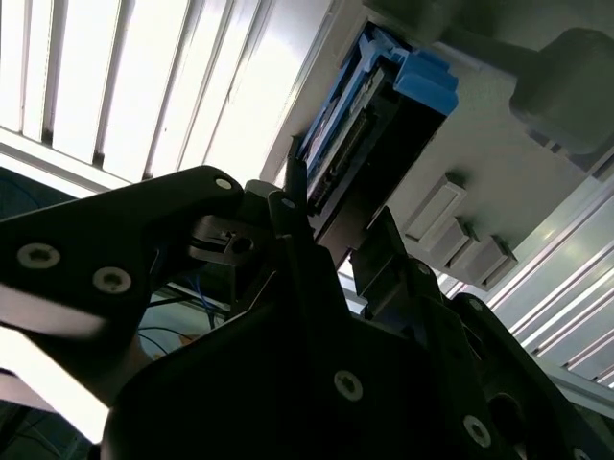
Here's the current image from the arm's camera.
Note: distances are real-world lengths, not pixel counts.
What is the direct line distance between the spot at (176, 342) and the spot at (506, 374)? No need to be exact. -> 1497 millimeters.
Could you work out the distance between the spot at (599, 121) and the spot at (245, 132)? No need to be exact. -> 212 millimeters.
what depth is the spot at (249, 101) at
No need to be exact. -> 261 millimeters.
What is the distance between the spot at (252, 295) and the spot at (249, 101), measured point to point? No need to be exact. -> 190 millimeters.
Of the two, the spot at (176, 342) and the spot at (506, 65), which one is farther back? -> The spot at (176, 342).
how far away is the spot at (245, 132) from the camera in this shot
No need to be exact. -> 274 millimeters.
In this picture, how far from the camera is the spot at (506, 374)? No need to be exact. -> 97 millimeters.
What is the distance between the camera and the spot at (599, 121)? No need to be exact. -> 111 millimeters.
